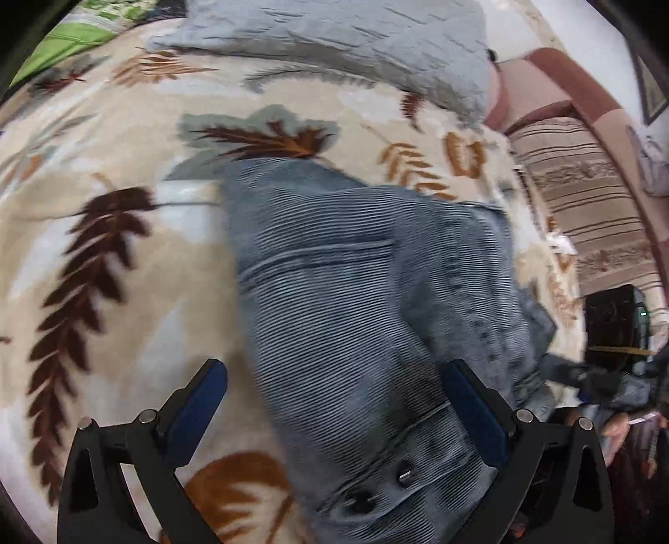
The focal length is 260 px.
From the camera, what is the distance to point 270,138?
0.179m

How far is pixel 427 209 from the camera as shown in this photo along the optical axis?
13.3cm

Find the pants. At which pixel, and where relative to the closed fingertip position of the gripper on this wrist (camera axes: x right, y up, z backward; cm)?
(360, 301), offset (1.1, 2.9, 2.2)

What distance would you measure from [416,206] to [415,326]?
2.51 inches

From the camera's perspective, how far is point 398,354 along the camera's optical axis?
11.0 centimetres

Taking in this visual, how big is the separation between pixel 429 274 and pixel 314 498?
12.0 centimetres

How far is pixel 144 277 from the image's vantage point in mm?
105

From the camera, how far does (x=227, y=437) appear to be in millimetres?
97

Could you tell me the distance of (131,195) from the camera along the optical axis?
11.3cm

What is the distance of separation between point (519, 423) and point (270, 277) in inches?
4.00

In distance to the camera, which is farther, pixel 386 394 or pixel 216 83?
pixel 216 83

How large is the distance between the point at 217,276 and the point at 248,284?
0.038 m

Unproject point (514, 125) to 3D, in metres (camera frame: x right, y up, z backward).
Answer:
(0.595, 0.536, -0.562)

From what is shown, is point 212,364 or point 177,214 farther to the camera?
point 177,214

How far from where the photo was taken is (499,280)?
157mm

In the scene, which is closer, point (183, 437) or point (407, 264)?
point (183, 437)

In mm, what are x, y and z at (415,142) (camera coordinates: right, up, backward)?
(106, 188, -283)

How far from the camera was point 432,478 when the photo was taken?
0.084m
